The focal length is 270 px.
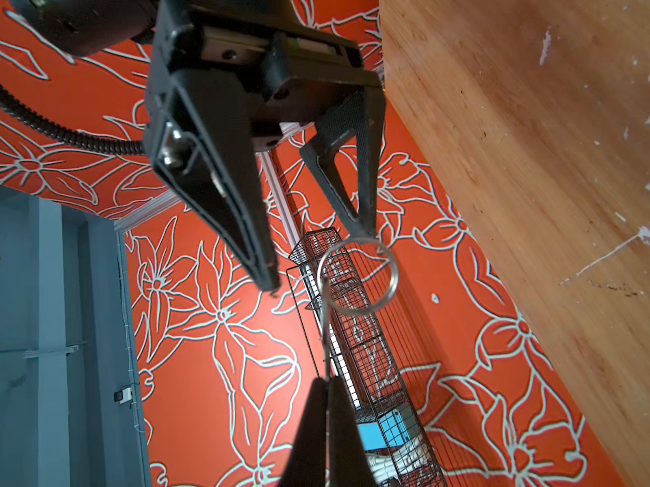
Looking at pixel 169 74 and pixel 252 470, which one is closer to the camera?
pixel 169 74

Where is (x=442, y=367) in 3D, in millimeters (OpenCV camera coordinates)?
(255, 250, 602)

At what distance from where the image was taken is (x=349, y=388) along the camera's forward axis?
609mm

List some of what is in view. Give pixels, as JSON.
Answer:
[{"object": "key", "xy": [326, 337]}]

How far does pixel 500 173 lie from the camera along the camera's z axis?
1.315 ft

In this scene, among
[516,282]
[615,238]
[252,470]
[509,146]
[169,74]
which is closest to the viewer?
[169,74]

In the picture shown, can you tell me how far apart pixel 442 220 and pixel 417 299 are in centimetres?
18.8

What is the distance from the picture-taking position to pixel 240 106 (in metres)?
0.10

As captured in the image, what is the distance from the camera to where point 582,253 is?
316mm

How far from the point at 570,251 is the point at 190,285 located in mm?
841

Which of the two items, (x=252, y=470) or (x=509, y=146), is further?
(x=252, y=470)

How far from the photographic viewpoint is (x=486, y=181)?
44.9 centimetres

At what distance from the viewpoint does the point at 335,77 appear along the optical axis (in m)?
0.12

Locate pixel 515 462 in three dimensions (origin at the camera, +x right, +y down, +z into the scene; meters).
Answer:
(0.364, 0.391, 0.535)

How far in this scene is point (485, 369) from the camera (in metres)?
0.58

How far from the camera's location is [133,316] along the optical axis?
0.82 meters

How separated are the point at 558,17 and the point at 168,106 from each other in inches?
11.99

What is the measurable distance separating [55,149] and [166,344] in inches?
20.47
